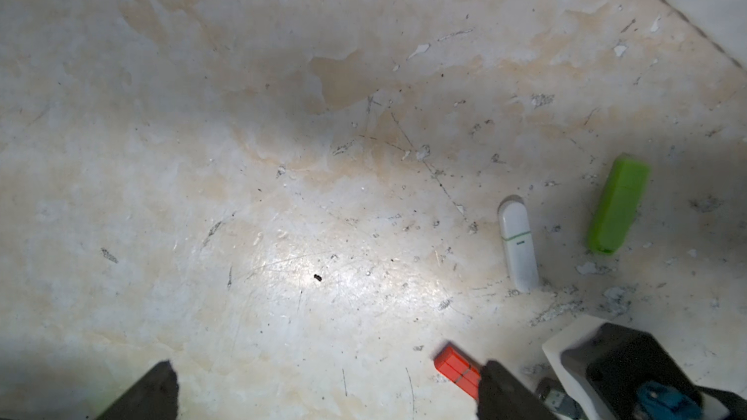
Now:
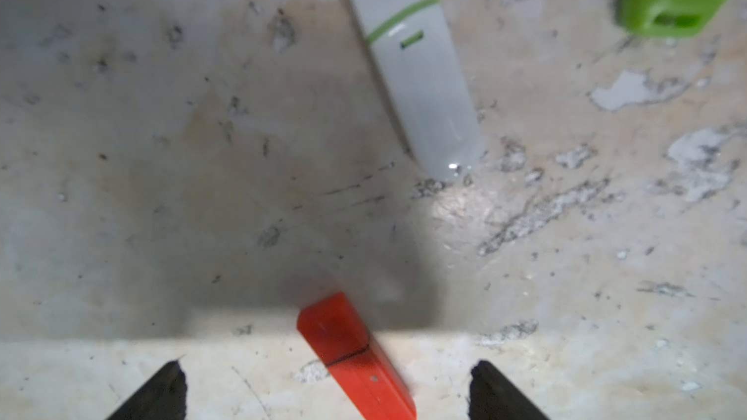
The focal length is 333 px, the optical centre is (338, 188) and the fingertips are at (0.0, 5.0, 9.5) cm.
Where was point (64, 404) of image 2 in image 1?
[314, 378]
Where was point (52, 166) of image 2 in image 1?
[370, 261]
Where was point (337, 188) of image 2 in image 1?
[478, 287]
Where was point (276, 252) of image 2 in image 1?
[445, 311]
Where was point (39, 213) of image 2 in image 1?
[355, 278]
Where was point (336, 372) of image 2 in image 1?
[452, 380]
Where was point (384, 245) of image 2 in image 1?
[490, 315]
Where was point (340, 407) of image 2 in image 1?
[450, 400]
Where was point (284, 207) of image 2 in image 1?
[455, 292]
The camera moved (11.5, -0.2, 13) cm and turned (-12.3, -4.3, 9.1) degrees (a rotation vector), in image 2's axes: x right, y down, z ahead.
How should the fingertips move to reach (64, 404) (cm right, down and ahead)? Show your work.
Same point in image 1: (314, 378)
Lens distortion: small
Without the rotation = (314, 378) rotated by (12.3, 4.3, -9.1) degrees = (362, 292)
Shift in x = 362 − 64 = 298 px
Pixels from centre = 362 − 338 = 24 px
Depth = (focal length × move right − pixels from centre × move ahead) / shift = (333 × 11.5 − 24 × 13) / 298 = (3829.5 − 312) / 298 = 3517.5 / 298 = 11.8 cm
Right of the camera ≈ -9.8 cm
Down from the camera ≈ 7.2 cm
Offset = (right, down, depth) − fingertips = (-9.8, 7.2, 11.8) − (0.0, 5.0, 9.5) = (-9.8, 2.2, 2.3) cm
If I closed now, would that point be between the fingertips? no
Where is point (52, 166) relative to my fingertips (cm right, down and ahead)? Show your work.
Same point in image 1: (370, 261)
Lens distortion: small
Without the rotation = (370, 261) rotated by (12.3, 4.3, -9.1) degrees = (400, 181)
Shift in x = 400 − 52 = 348 px
Pixels from centre = 400 − 338 = 62 px
Depth = (focal length × move right − pixels from centre × move ahead) / shift = (333 × 11.5 − 62 × 13) / 348 = (3829.5 − 806) / 348 = 3023.5 / 348 = 8.7 cm
Right of the camera = (x − centre x) × depth / focal length = (52 − 338) × 8.7 / 333 = -7.5 cm
Down from the camera = (y − centre y) × depth / focal length = (166 − 188) × 8.7 / 333 = -0.6 cm
Offset = (right, down, depth) − fingertips = (-7.5, -0.6, 8.7) − (0.0, 5.0, 9.5) = (-7.5, -5.6, -0.8) cm
If I closed now, would that point be between the fingertips? no
